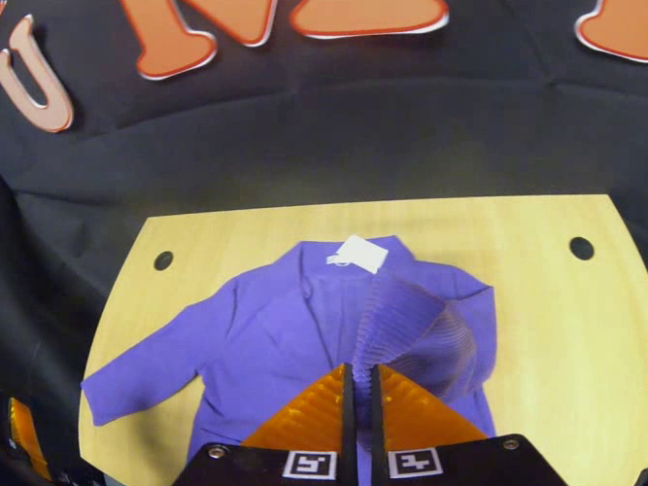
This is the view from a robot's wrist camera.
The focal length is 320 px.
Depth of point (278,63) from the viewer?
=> 27.8 cm
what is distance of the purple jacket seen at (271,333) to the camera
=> 43.4 cm
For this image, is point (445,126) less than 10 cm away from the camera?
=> no
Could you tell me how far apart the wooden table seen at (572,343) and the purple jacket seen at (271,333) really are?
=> 45.0 cm
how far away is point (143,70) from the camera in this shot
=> 27.4 cm
